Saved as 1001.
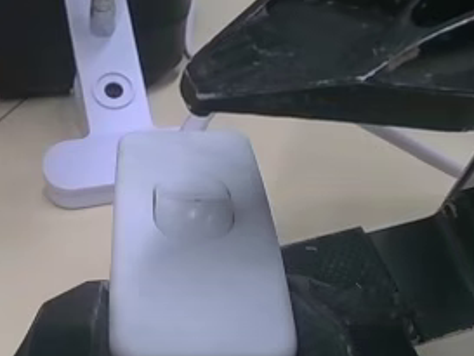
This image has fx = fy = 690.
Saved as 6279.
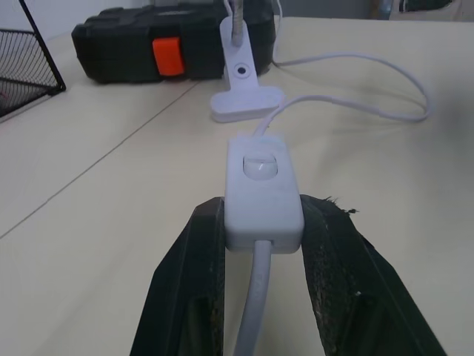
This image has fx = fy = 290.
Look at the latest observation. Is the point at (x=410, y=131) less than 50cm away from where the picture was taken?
Yes.
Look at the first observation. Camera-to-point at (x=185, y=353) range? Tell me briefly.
Roughly 8.1cm.
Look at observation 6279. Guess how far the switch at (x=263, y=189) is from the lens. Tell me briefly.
9.4cm from the camera.
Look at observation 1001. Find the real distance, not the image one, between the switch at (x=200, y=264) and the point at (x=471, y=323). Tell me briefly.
About 8.4cm, straight-line.
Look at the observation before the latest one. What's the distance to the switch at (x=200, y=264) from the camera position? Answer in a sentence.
The camera is 8.9cm from the switch at (x=200, y=264).
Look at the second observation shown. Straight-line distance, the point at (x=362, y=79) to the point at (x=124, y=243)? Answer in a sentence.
It comes to 29.0cm.
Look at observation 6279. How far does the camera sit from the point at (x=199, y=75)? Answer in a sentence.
I'd say 34.7cm.
